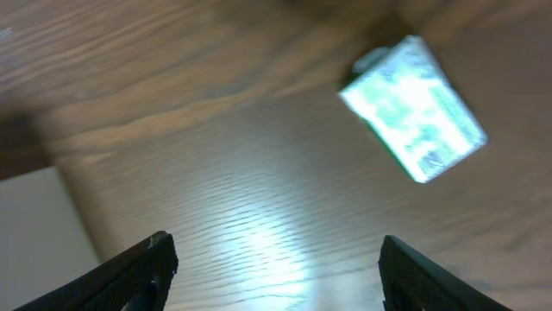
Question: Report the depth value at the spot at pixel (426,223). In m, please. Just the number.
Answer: 0.230

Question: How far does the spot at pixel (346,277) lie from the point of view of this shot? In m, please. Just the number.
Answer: 0.248

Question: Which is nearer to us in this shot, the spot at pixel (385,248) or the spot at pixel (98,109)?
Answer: spot at pixel (385,248)

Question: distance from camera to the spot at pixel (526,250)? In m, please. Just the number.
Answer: 0.229

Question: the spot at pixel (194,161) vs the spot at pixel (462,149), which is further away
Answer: spot at pixel (194,161)

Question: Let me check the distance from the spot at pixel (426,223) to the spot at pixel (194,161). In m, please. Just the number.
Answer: 0.199

